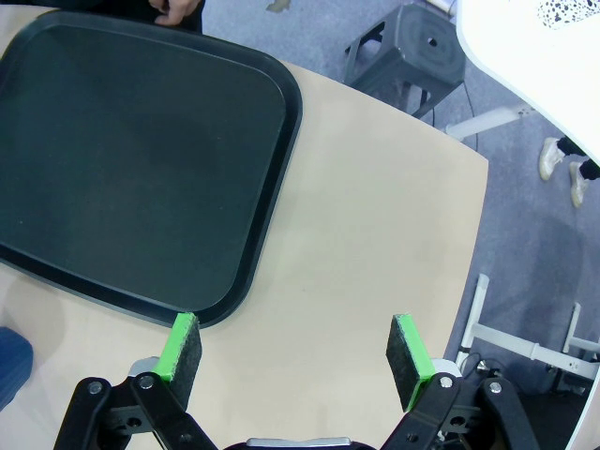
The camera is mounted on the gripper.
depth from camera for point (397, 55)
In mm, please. around 880 millimeters
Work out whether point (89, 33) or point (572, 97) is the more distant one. point (572, 97)
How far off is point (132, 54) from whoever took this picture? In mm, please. around 275 millimeters
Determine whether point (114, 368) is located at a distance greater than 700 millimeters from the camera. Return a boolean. false
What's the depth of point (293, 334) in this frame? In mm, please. around 321 millimeters
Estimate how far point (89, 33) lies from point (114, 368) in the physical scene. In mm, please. around 344 millimeters
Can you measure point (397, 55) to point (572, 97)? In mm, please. around 559 millimeters
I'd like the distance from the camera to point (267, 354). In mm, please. around 315 millimeters
